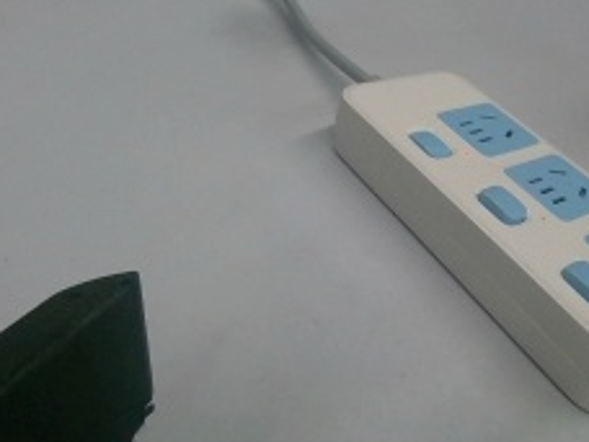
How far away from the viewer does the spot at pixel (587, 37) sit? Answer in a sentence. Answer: Seen from the camera, the spot at pixel (587, 37) lies at a depth of 0.403 meters.
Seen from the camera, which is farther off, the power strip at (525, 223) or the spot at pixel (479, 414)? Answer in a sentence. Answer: Ranking the power strip at (525, 223) and the spot at pixel (479, 414) by depth, the farther comes out as the power strip at (525, 223).
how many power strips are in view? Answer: there's just one power strip in view.
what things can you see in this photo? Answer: there's a white power strip with blue sockets and switches, its grey cord, and a dark gripper finger, over a plain pale grey surface.
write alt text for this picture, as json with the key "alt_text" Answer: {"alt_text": "a white power strip with light blue sockets and switches lying on a plain grey surface, with a dark gripper tip in the lower left corner"}
